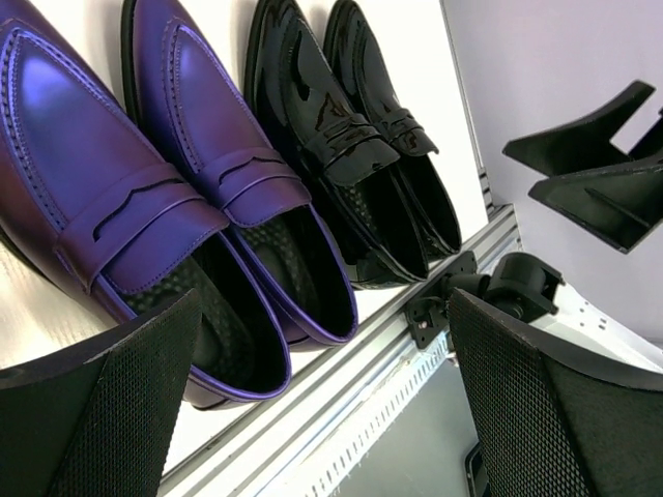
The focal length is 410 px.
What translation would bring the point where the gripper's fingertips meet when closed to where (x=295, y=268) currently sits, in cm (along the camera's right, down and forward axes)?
(-2.9, -0.2, 21.3)

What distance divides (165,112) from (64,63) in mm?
63

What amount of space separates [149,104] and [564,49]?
26.01 inches

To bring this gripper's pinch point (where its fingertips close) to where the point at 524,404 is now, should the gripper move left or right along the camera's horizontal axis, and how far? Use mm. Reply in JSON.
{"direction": "right", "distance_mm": 48}

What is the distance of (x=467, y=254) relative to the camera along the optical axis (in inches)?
25.61

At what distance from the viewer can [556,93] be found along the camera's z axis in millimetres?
682

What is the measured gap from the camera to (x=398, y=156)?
0.380 metres

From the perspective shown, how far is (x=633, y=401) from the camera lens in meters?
0.060

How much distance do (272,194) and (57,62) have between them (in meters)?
0.144

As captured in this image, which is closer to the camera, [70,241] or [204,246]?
[70,241]

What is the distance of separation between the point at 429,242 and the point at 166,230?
0.896 feet

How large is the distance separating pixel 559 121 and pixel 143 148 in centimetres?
69.3

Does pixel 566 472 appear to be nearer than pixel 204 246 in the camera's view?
Yes

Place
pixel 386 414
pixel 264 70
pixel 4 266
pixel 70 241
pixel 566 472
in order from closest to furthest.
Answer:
pixel 566 472 → pixel 70 241 → pixel 4 266 → pixel 264 70 → pixel 386 414

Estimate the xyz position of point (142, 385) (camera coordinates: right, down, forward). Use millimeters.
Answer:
(-49, 35, 104)

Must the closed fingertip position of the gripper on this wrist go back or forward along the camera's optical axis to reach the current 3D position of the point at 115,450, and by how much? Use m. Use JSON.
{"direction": "back", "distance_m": 0.058}

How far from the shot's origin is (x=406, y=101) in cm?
57.1

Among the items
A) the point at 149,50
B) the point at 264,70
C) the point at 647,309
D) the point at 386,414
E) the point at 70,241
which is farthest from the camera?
the point at 647,309

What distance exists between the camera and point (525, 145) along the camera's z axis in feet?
1.206

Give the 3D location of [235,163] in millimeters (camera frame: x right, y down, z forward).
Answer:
(-67, -61, 282)

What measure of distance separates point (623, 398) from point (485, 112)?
796 millimetres

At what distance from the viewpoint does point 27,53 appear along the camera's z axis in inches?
8.68

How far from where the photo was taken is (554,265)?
80.3 cm

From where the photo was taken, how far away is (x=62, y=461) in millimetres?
73

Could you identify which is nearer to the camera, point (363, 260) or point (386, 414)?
point (363, 260)

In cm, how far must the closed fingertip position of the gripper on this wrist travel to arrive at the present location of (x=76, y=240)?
16.1

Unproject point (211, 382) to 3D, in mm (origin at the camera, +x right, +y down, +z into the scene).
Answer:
(-72, 79, 243)
